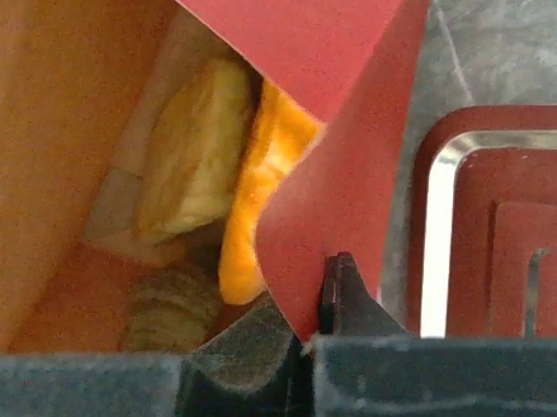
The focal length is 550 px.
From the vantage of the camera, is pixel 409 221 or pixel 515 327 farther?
pixel 409 221

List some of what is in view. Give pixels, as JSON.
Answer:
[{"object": "fake bread", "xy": [202, 142]}]

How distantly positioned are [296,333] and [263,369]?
19 millimetres

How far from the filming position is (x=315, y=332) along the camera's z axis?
0.09 m

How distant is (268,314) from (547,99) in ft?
0.66

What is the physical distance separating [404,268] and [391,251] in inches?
0.47

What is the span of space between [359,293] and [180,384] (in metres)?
0.07

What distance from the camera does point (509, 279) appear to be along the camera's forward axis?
0.846 feet

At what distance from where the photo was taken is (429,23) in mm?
285

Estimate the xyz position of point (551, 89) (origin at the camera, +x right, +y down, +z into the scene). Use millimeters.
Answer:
(126, -55, 239)

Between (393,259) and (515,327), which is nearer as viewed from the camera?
(515,327)

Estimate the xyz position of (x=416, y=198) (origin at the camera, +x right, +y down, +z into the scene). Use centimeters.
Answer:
(7.4, -0.5, 28.8)

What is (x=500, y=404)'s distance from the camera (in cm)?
3.1

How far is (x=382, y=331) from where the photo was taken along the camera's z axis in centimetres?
8.6

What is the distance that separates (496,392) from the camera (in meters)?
0.03

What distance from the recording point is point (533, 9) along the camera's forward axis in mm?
244

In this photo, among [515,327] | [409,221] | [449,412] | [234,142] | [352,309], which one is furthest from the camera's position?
[409,221]

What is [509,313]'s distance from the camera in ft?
0.85
